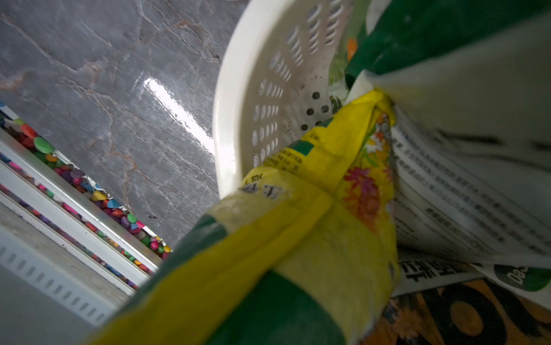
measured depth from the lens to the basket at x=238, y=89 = 72 millimetres
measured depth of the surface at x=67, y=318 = 233 millimetres
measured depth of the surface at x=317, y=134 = 75 millimetres
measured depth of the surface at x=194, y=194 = 180 millimetres
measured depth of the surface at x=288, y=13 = 67 millimetres
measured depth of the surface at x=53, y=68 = 148 millimetres
